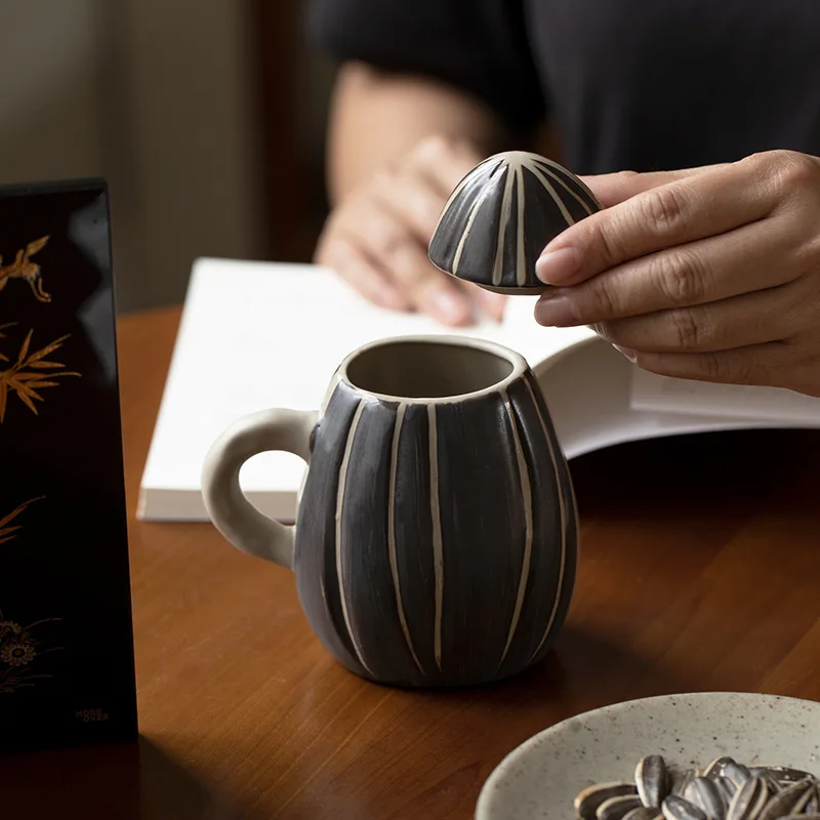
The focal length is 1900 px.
Looking at the ceramic mug at pixel <418, 510>, how wide is it, in cm? Just the number. 11.5
how wide the dome-shaped lid at pixel <506, 220> is, in cm? Just the number. 5.3
Before I do anything, I need to know how wide the sunflower seed at pixel <652, 780> is. Answer in cm. Just the number. 1.0
In three-dimensional space, how far apart are the ceramic mug at pixel <418, 510> and the dome-shaped lid at pixel <506, 220>, in cm? Just the number. 10.1
